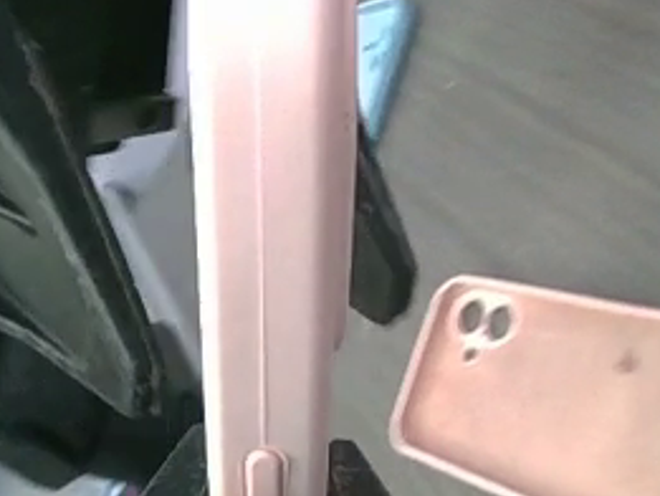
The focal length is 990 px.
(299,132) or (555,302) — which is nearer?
(299,132)

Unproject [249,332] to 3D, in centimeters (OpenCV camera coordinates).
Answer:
(-0.7, 0.8, 8.7)

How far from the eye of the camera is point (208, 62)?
0.08 metres

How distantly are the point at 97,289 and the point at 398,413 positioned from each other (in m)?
0.29

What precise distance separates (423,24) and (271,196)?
1.610ft

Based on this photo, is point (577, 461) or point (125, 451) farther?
point (125, 451)

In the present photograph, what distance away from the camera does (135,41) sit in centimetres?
22.6

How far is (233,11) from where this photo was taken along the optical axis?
7.5 centimetres

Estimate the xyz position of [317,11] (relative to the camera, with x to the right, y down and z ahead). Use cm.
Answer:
(-0.1, -1.8, 7.7)

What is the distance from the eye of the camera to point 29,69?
168 millimetres

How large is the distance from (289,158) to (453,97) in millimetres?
439

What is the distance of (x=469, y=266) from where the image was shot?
0.46m

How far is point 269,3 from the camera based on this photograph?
75 mm

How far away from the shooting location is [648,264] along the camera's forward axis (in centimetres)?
37.8

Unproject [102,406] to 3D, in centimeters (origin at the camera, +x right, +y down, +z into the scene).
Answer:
(-12.3, 8.6, 52.7)

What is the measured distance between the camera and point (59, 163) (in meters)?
0.17

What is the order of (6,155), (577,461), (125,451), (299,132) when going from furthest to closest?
1. (125,451)
2. (577,461)
3. (6,155)
4. (299,132)

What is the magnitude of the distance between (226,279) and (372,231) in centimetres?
11.3

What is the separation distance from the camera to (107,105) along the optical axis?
0.23m

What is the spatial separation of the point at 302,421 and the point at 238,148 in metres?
0.03

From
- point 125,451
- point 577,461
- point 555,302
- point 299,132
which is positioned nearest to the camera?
point 299,132

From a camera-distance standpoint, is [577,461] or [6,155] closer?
[6,155]

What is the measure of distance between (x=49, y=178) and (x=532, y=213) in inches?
11.92
